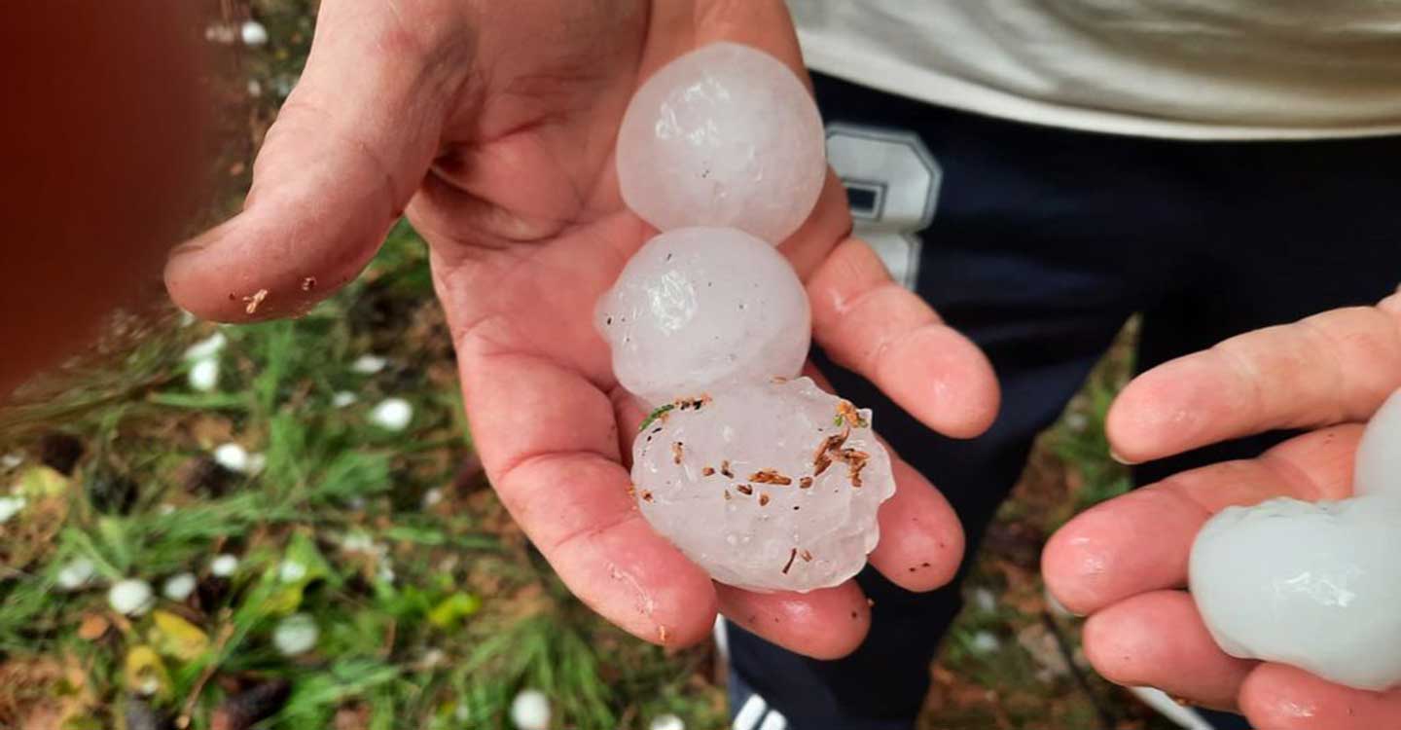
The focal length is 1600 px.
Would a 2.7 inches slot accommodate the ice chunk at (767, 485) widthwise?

yes

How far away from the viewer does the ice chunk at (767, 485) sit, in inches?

Approximately 12.2 inches.

